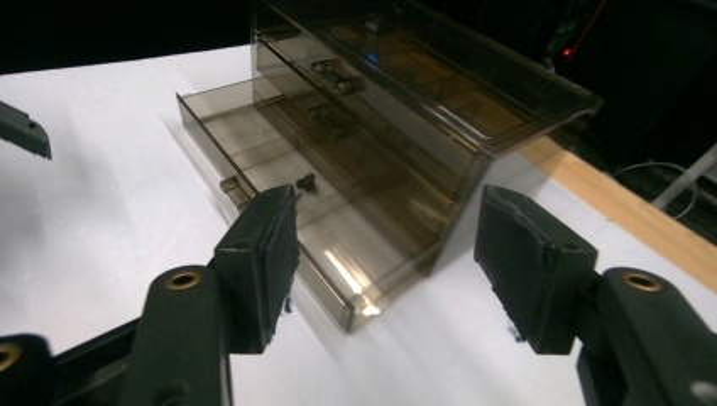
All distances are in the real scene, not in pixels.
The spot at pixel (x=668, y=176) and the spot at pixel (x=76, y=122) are 1765 mm apart.
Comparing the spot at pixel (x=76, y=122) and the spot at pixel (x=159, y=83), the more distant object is the spot at pixel (x=159, y=83).
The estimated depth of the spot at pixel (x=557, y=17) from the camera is 1489 mm.
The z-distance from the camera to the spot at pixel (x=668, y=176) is 1372 mm.
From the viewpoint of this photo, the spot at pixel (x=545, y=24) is 1456 mm away.
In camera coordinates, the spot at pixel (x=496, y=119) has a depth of 286 mm.
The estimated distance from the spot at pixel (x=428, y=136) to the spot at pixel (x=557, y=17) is 1674 mm.
